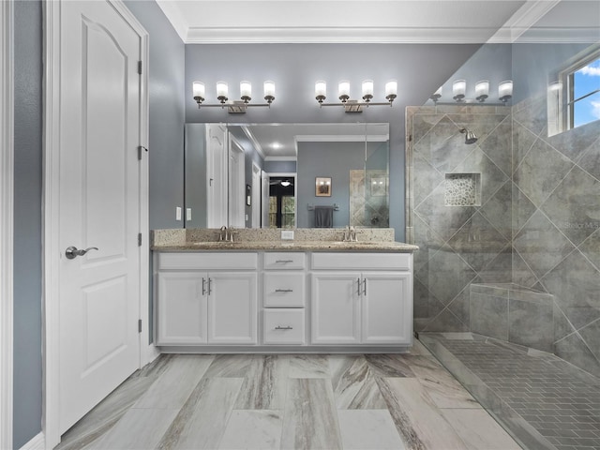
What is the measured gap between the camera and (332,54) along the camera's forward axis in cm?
283

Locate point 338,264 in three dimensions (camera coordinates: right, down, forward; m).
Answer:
(0.29, 0.29, 2.32)

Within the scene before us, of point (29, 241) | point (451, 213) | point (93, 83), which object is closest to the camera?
point (29, 241)

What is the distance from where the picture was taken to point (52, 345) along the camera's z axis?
4.60 feet

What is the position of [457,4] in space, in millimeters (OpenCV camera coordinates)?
(1233, -1723, 2459)

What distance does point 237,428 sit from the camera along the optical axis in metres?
1.51

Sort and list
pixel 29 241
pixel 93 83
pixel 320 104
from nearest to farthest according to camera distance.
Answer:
pixel 29 241 < pixel 93 83 < pixel 320 104

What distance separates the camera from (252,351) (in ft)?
7.72

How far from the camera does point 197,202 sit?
2.81 meters

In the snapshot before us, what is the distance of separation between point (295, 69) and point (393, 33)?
91 centimetres

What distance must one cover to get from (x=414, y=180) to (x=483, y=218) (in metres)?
0.75

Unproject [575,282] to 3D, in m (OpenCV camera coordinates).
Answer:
(1.45, 0.30, 1.66)

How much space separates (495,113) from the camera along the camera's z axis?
6.69 feet

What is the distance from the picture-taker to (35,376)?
133 cm

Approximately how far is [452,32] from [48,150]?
3.13 m

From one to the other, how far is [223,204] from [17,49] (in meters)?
1.74

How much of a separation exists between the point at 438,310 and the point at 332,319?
0.86 meters

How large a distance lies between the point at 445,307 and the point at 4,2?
9.62 feet

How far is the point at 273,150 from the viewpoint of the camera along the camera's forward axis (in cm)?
286

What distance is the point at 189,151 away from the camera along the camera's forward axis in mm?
2811

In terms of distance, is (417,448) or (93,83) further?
(93,83)

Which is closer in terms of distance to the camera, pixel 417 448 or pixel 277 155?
pixel 417 448

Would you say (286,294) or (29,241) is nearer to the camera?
(29,241)
